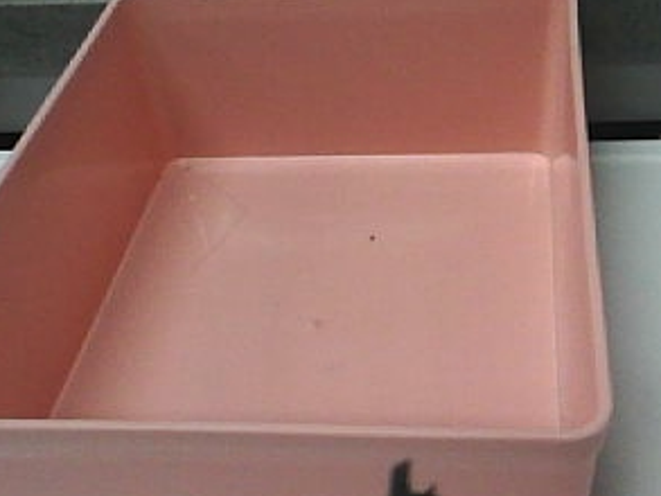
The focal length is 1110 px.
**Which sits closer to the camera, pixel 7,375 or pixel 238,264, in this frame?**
pixel 7,375

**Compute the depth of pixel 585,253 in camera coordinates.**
roughly 37.6 centimetres

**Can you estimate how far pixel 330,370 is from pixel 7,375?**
roughly 13.4 centimetres

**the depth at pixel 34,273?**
roughly 47.2 centimetres

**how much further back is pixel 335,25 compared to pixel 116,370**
roughly 7.8 centimetres

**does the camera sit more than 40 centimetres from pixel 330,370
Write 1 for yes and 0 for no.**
1

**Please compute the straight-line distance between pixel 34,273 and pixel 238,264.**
roughly 11.3 centimetres

